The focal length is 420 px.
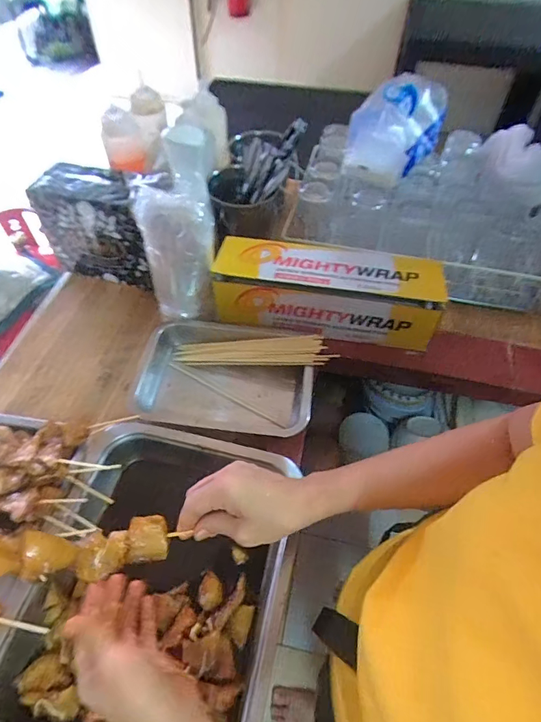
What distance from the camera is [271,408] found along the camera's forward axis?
0.635 meters

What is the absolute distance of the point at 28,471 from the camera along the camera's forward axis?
48.5cm

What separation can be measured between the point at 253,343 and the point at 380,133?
0.388 meters

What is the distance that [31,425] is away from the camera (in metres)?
0.559

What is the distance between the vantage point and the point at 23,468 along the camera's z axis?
1.600 ft

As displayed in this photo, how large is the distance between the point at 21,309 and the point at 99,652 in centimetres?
113.1

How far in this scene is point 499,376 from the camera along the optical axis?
2.229 feet

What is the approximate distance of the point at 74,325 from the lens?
72.7 centimetres

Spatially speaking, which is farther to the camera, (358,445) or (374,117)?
(358,445)

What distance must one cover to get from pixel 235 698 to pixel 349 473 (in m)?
0.252

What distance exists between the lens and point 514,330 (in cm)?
71.4

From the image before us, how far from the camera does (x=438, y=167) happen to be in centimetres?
76.4

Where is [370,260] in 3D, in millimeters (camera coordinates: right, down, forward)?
(161, -161, 666)

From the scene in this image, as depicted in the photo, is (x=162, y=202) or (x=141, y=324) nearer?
(x=162, y=202)

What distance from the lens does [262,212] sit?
777 millimetres

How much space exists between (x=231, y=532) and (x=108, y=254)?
1.787 ft

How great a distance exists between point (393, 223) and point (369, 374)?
261 millimetres

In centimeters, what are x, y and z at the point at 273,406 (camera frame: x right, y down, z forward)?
(0.4, 7.0, 63.8)

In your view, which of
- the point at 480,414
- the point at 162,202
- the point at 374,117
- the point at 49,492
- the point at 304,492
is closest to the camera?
the point at 304,492

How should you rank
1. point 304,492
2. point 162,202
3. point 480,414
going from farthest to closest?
point 480,414 → point 162,202 → point 304,492

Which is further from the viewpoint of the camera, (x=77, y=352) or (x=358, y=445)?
(x=358, y=445)

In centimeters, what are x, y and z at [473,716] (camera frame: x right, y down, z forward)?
(10.0, 17.5, 20.5)

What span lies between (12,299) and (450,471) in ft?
4.027
